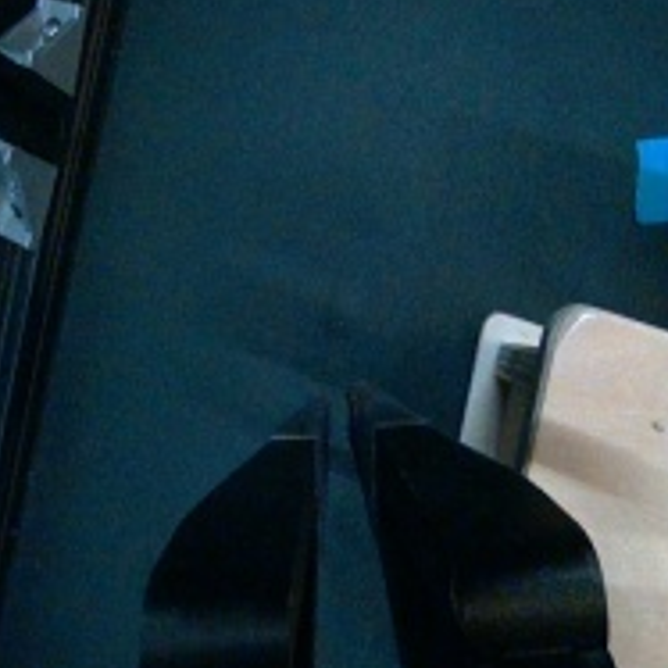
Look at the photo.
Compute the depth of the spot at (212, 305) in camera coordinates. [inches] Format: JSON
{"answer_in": 10.0}
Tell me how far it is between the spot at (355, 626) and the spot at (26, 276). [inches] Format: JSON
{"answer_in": 7.4}
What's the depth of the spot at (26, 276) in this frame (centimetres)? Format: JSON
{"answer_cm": 24.8}
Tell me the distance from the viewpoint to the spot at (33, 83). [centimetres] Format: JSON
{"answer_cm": 23.0}
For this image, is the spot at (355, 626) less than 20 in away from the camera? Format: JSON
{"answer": true}
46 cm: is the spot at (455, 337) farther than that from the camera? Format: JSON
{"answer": false}
